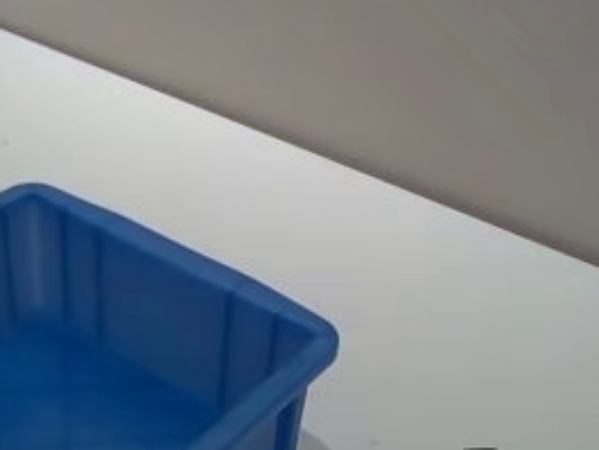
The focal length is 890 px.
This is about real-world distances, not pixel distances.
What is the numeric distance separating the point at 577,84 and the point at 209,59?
0.270 m

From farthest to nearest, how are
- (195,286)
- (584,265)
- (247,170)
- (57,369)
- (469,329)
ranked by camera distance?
(247,170), (584,265), (469,329), (57,369), (195,286)

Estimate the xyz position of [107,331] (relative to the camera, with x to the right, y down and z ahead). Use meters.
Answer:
(-0.093, 0.051, 0.424)

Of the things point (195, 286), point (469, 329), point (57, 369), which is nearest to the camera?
point (195, 286)

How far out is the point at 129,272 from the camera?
1.325ft

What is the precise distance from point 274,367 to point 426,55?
0.271 metres

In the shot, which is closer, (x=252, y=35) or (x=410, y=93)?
(x=410, y=93)

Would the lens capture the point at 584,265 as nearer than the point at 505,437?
No

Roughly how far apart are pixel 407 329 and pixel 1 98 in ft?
1.180

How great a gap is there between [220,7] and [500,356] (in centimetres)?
32.5

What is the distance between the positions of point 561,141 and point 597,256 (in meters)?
0.077

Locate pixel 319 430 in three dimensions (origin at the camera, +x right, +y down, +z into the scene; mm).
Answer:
(9, 94, 405)

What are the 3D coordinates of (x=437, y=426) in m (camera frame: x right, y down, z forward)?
(0.064, 0.095, 0.418)

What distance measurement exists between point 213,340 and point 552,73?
10.69 inches

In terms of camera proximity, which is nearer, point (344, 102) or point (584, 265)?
point (584, 265)

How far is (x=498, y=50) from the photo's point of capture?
54.4 cm

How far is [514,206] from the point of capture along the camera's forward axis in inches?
22.85

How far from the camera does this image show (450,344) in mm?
472

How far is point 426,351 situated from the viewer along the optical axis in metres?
0.464

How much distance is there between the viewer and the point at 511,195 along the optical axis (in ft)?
1.895

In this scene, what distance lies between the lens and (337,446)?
398mm

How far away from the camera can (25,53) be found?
0.719 metres

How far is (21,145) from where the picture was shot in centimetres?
59.8
